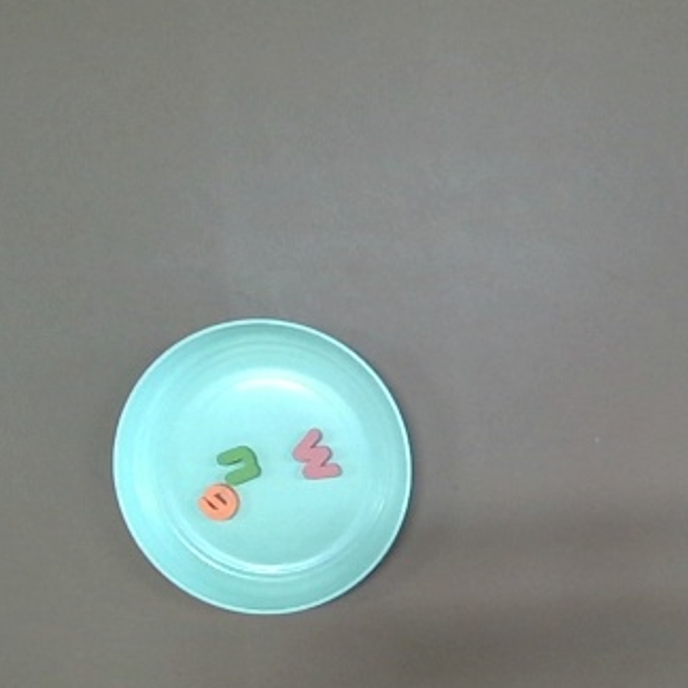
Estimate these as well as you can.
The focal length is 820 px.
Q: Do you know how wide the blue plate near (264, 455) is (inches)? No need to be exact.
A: 8
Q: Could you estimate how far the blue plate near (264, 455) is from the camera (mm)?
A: 566
